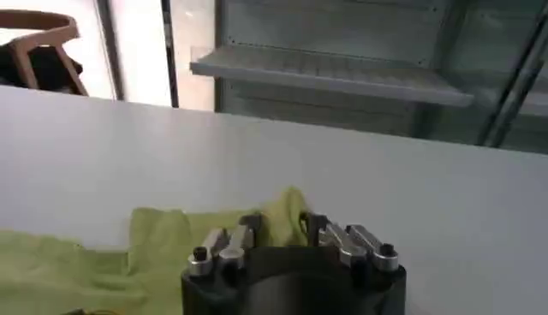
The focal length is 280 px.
- Estimate the camera's range to point (78, 22). I need it in m. Just the number.
= 1.57
- the depth at point (155, 85)? I need it in m. Just the number.
= 1.67
- Is point (86, 48) less than 1 metre out from the lens?
= no
